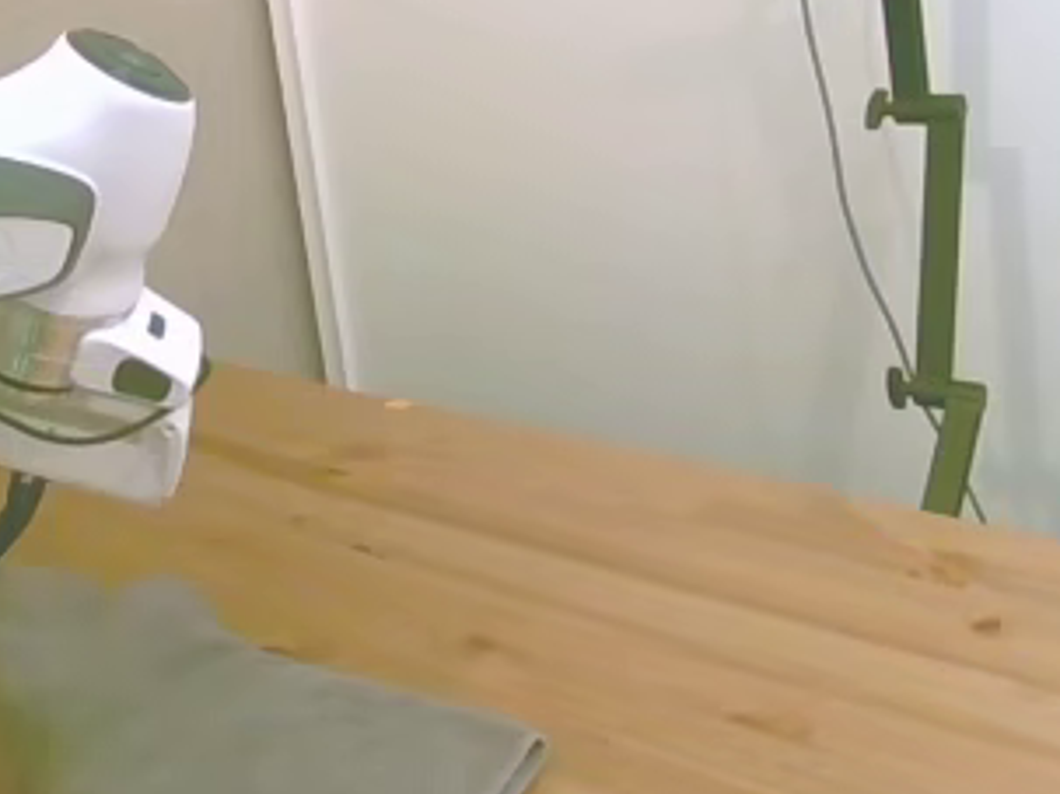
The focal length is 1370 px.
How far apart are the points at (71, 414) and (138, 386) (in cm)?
5.3
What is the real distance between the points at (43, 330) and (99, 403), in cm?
6.2
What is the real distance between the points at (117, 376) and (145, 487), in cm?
8.8
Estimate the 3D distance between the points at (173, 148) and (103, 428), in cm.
18.0
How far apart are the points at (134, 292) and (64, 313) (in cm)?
4.1
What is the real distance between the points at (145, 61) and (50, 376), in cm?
17.2
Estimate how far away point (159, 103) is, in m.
0.660
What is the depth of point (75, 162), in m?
0.646
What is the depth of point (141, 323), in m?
0.743
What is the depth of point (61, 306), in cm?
69.3
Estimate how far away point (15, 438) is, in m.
0.758
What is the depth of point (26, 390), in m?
0.728
